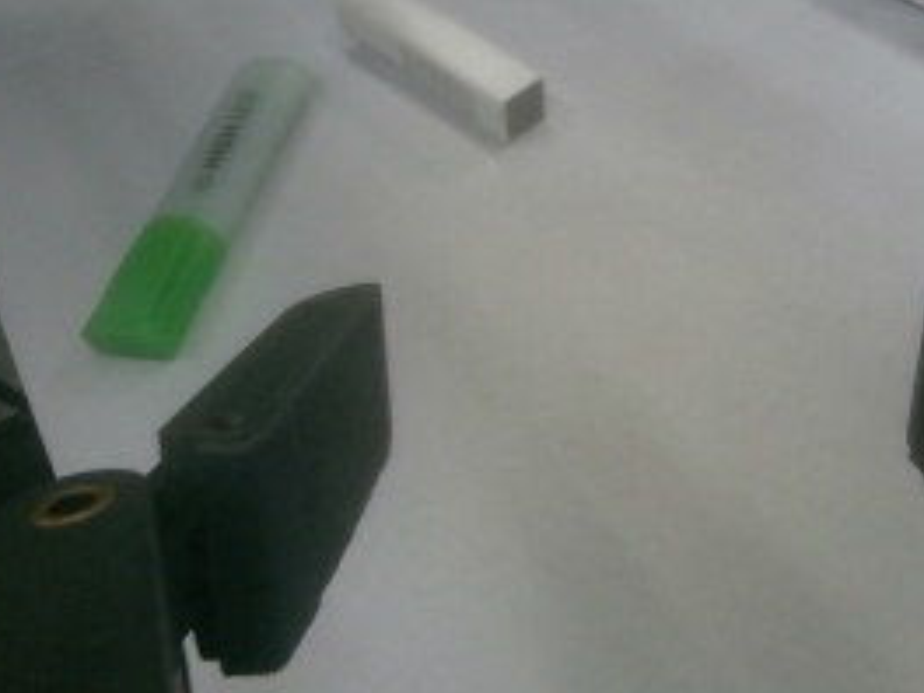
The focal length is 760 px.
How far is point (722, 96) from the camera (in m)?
0.267
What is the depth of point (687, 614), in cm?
16.5
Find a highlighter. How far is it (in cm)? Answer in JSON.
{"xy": [141, 320], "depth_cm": 20.5}
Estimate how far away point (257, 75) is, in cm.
26.6
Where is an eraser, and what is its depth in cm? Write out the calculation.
Pixel: (484, 82)
Opposite edges: (423, 83), (461, 29)
Apparent span = sqrt((461 - 423)**2 + (83 - 29)**2) = 66 px
Physical span ~ 2.3 cm
Depth = focal length * physical span / apparent span = 760 * 2.3 / 66 = 26.5 cm
